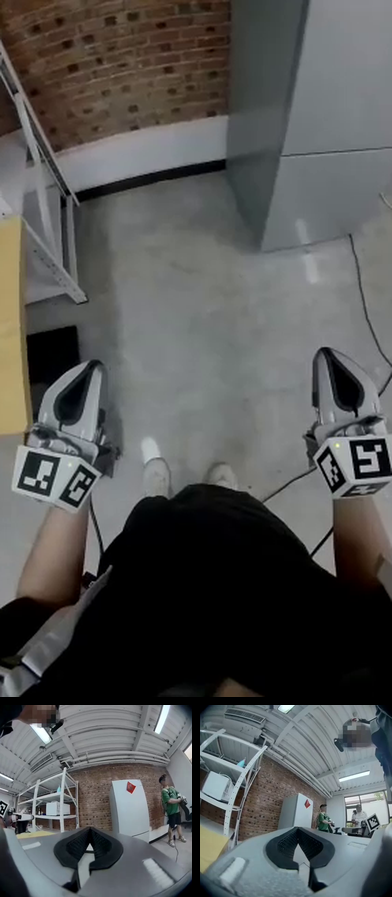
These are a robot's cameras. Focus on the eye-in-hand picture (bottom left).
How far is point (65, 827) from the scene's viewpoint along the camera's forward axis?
1.402m

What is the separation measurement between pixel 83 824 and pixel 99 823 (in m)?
0.395

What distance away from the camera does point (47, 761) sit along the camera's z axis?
1.145m

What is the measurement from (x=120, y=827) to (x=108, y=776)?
1350 millimetres

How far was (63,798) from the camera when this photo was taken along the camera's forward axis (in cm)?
122.7

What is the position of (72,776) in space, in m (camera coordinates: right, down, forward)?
(-0.790, -0.839, 1.693)

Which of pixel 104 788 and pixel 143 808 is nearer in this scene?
pixel 143 808

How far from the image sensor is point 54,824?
144.1cm

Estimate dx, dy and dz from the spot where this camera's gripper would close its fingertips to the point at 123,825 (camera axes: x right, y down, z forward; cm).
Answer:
(38.4, 27.5, 59.1)

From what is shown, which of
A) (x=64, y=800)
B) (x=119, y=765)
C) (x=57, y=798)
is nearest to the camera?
(x=57, y=798)

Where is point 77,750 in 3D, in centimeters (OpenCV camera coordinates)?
(-52.3, -153.4, 128.9)

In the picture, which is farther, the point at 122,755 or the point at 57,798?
the point at 122,755

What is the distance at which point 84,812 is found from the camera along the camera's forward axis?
4.679 ft

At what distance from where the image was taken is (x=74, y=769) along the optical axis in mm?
1680

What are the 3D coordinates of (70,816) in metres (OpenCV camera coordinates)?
(-0.516, 0.311, 1.052)

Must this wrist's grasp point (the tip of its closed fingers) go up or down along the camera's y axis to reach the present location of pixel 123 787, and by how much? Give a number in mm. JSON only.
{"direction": "up", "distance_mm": 253}

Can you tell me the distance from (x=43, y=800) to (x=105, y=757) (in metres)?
2.016

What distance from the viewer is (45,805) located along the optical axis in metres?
1.568

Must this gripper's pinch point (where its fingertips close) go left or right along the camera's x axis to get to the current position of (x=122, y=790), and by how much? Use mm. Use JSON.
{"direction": "right", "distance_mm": 412}

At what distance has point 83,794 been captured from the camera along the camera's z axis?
151.9 centimetres

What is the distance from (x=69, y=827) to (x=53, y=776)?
1364 mm

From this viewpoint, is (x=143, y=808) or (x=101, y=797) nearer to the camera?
(x=143, y=808)

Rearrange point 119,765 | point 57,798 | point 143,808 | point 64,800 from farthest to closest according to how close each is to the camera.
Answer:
point 119,765 → point 64,800 → point 57,798 → point 143,808

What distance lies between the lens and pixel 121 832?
2.229 feet

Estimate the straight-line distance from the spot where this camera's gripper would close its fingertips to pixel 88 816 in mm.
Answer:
1350

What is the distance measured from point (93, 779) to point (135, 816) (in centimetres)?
137.2

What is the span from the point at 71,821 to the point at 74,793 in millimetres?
805
